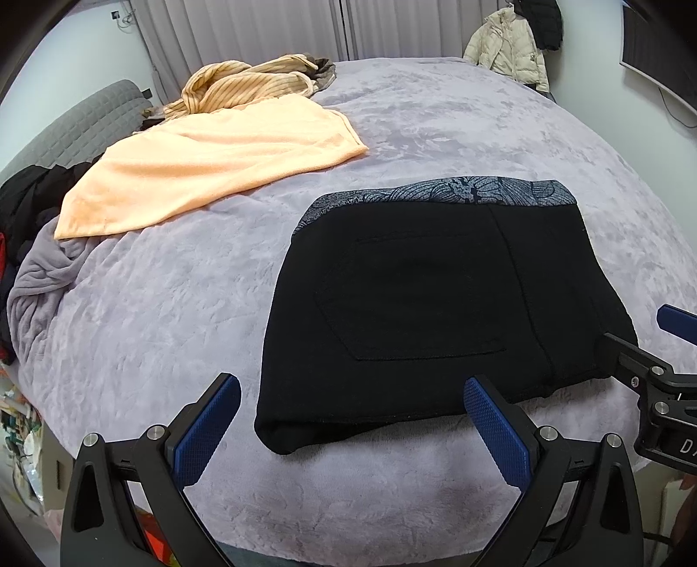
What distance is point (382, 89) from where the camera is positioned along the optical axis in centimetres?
61.3

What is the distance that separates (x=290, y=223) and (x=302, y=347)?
0.197m

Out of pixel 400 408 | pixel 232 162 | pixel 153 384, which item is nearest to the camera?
pixel 400 408

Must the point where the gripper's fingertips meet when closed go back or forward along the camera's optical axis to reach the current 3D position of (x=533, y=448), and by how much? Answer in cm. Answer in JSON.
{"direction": "back", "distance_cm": 7.4}

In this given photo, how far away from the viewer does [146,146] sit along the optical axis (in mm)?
443

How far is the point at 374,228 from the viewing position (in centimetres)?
20.4

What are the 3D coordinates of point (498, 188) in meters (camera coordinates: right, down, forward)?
(0.134, -0.099, 0.203)

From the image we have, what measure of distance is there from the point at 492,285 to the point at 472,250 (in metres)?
0.032

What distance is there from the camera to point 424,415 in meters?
0.137

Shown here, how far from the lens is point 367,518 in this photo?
13.9 cm

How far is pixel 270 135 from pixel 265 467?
1.754ft

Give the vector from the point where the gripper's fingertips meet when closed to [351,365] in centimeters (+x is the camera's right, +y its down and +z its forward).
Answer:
(0.1, 0.5, 2.4)

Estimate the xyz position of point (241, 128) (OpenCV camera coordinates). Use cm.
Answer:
(-25.3, -39.4, 50.2)

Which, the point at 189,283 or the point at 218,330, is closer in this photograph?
the point at 218,330

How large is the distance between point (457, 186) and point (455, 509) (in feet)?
0.835

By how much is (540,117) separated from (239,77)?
89.5cm

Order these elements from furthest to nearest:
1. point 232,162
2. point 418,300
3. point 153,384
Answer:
1. point 232,162
2. point 153,384
3. point 418,300

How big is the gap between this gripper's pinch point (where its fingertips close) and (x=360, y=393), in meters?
0.025

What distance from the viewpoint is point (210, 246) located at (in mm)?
324

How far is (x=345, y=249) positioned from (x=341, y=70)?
3.864 ft

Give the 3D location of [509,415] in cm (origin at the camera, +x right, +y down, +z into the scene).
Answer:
(5.5, 4.0, 7.4)

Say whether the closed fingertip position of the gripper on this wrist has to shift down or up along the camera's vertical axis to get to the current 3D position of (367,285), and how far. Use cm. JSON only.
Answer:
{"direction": "up", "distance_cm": 4.3}

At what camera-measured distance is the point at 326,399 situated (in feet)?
0.475

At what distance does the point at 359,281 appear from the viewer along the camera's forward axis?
0.608 feet

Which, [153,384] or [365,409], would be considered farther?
[153,384]

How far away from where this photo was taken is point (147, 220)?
391 millimetres

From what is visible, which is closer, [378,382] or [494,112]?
[378,382]
